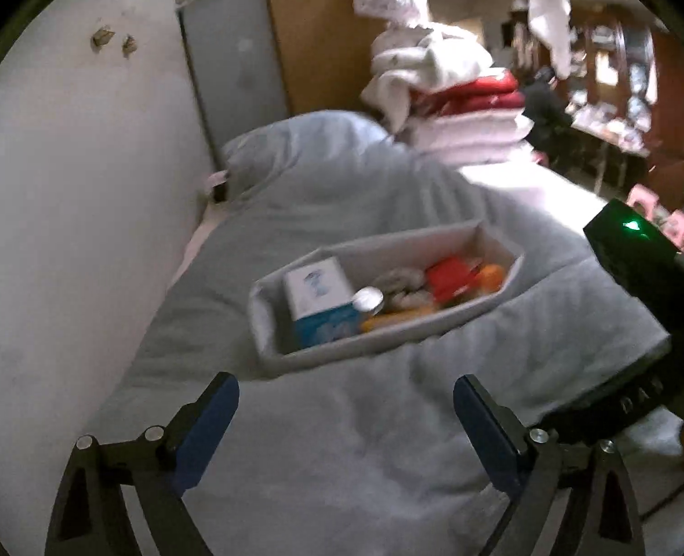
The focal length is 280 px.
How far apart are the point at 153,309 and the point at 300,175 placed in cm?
44.8

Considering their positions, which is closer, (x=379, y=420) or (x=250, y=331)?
(x=379, y=420)

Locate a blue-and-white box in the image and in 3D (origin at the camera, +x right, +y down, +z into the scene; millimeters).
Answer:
(321, 301), at (-21, 24, 279)

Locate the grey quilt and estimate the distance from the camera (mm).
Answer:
[339, 443], 181 mm

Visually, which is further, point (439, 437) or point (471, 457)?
point (439, 437)

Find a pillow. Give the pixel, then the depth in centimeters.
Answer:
[303, 142], 74.9 centimeters

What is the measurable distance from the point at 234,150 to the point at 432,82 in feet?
2.374

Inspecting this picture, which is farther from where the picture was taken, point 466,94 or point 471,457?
point 466,94

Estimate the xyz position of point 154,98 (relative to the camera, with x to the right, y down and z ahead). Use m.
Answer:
(-0.607, -0.602, 0.618)

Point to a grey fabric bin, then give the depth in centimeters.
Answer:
[339, 352], 24.6 centimeters

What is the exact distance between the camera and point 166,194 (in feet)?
2.294

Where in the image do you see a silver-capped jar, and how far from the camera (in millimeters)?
(367, 300), 321 millimeters

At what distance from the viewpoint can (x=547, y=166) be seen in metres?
1.608

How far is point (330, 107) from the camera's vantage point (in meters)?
1.164

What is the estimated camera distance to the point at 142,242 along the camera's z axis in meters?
0.537

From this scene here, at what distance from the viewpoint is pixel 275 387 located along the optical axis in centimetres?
21.4

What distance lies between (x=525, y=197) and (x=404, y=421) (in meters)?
0.842

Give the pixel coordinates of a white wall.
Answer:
(67, 215)

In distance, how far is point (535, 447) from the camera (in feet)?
0.172

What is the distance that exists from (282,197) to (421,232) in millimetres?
288

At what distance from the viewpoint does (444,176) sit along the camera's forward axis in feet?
1.843

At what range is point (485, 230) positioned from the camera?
38.7cm

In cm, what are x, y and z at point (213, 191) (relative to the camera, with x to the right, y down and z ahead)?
(-54.8, -37.9, 107.3)
